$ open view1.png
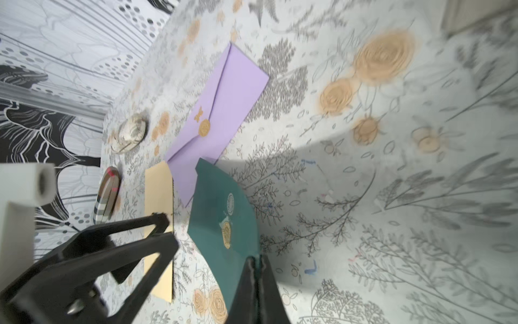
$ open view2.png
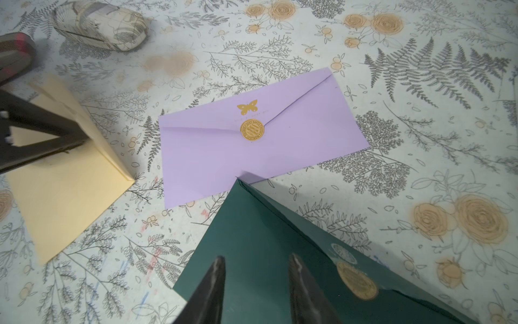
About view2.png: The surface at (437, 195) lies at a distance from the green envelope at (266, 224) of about 6.3 inches.
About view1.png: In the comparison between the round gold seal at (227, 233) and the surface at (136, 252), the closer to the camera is the surface at (136, 252).
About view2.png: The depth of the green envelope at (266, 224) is 6.8 inches.
